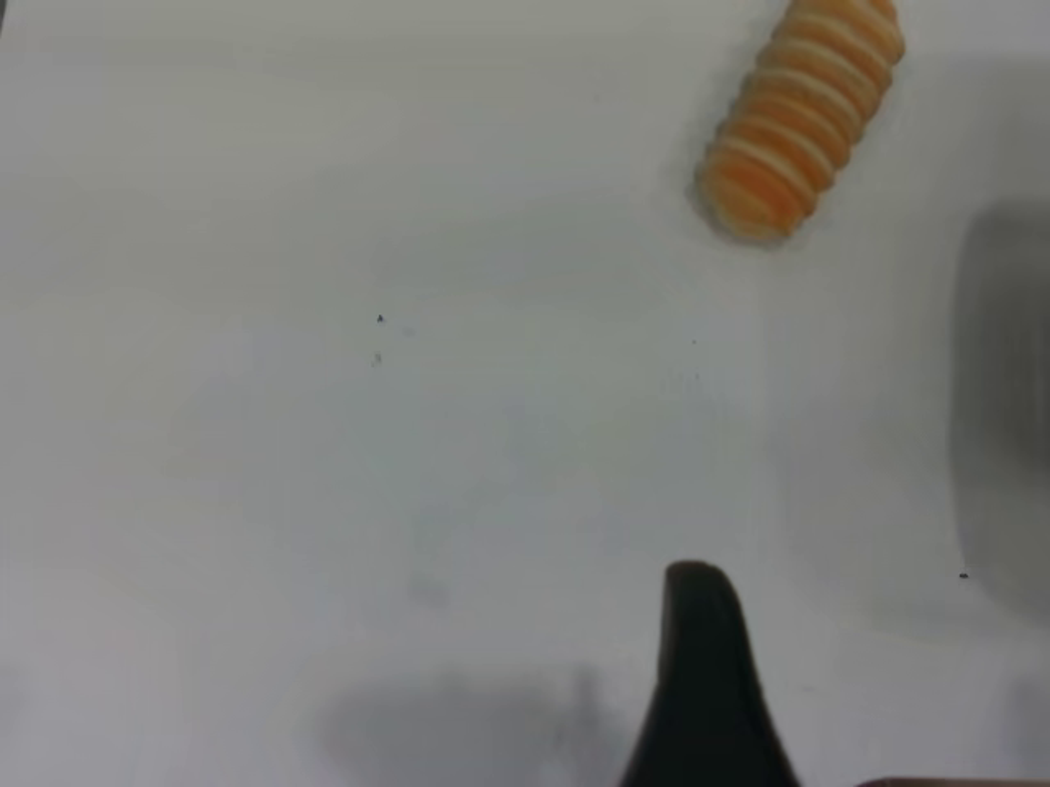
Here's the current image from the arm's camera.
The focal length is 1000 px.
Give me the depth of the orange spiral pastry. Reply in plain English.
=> The camera is 0.48 m from the orange spiral pastry.
